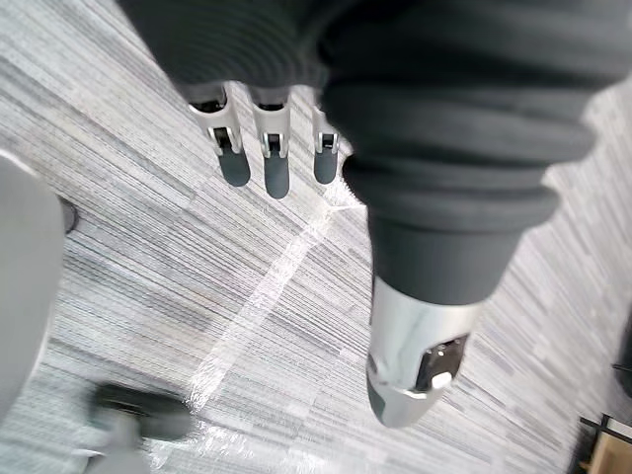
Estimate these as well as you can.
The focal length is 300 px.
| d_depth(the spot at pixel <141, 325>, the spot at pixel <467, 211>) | 43cm |
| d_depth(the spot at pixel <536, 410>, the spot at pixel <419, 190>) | 116cm |
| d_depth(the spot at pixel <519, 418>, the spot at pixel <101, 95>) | 69cm |
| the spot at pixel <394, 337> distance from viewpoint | 9cm |
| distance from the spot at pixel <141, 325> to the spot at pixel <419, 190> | 56cm |
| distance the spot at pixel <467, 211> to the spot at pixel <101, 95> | 58cm |
